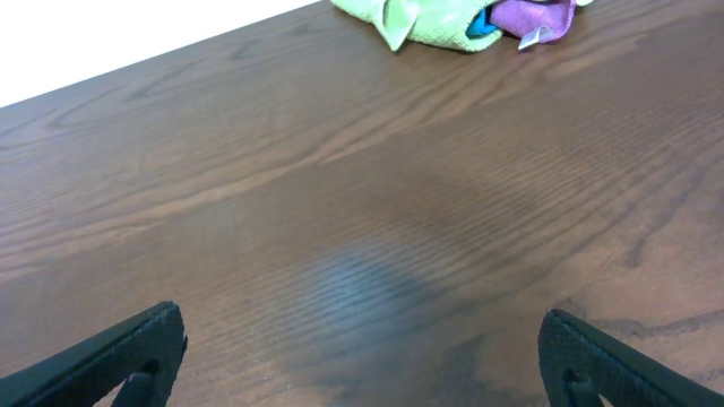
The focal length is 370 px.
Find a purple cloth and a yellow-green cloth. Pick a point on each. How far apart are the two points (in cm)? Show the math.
Purple cloth: pixel (518, 16), depth ≈ 35.9 cm
Yellow-green cloth: pixel (431, 22), depth ≈ 38.0 cm
Offset in the image plane ≈ 8.2 cm
Depth offset = 38.0 - 35.9 = 2.1 cm
Straight-line distance = √(offset in the image plane² + depth offset²) = √(8.2² + 2.1²) = 8.5 cm
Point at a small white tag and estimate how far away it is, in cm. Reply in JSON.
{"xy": [541, 33], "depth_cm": 35.6}
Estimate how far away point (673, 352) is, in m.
0.184
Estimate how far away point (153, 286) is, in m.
0.268
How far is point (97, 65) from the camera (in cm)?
54.0
